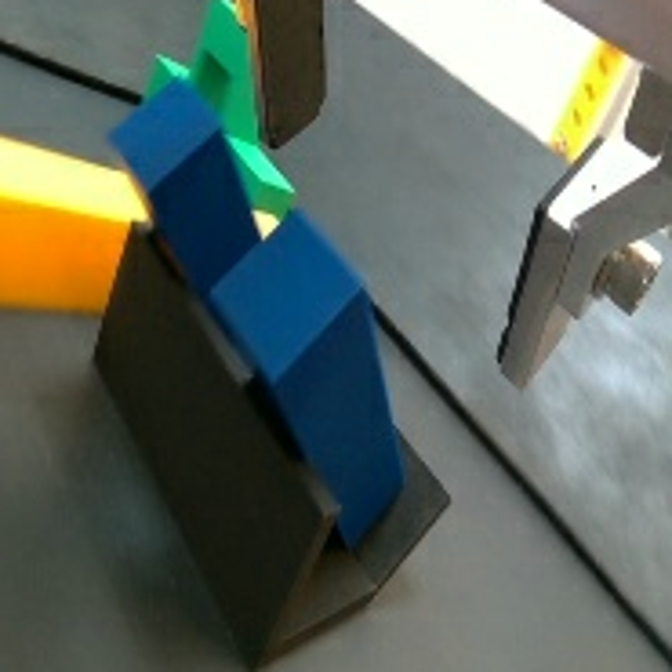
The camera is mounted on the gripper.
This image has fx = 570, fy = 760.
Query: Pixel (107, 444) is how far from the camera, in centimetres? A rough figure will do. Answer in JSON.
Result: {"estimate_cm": 20}
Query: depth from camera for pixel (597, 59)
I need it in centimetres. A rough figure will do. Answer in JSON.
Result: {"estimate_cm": 50}
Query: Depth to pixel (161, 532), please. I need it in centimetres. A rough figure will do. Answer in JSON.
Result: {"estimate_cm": 19}
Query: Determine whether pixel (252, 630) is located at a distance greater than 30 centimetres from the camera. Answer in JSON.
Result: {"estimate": false}
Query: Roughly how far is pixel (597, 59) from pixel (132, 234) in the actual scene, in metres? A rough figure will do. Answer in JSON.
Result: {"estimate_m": 0.45}
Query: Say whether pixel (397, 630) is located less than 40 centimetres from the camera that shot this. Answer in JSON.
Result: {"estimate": true}
